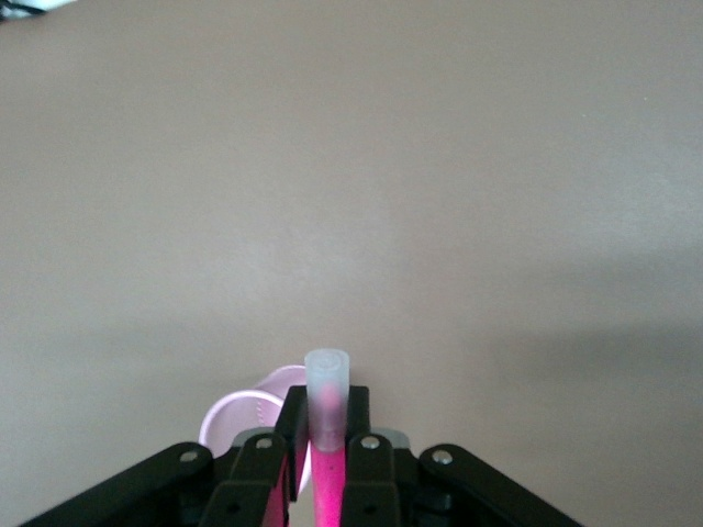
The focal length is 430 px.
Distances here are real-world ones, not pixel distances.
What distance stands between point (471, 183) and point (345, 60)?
6.44 inches

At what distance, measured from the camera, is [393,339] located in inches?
15.27

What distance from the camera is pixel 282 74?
406mm

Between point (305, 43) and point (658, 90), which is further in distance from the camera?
point (305, 43)

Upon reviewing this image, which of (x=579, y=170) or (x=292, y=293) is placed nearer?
(x=579, y=170)

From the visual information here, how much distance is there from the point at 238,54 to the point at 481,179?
0.264 meters

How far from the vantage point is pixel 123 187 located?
445mm

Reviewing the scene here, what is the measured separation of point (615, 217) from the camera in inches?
13.70

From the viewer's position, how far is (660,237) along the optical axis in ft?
1.121

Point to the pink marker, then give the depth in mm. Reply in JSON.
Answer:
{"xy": [326, 423], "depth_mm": 145}

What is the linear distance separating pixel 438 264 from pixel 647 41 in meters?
0.245

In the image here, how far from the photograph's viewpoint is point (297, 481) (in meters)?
0.131

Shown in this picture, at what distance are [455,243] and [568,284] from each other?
10.0 centimetres

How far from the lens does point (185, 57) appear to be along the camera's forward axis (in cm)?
42.7

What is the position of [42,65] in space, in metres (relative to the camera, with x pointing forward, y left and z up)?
(0.462, 0.342, 0.222)

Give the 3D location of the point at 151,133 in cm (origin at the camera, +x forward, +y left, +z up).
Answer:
(43.7, 21.0, 13.9)

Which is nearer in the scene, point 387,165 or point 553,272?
point 553,272

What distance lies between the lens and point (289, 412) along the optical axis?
5.49 inches
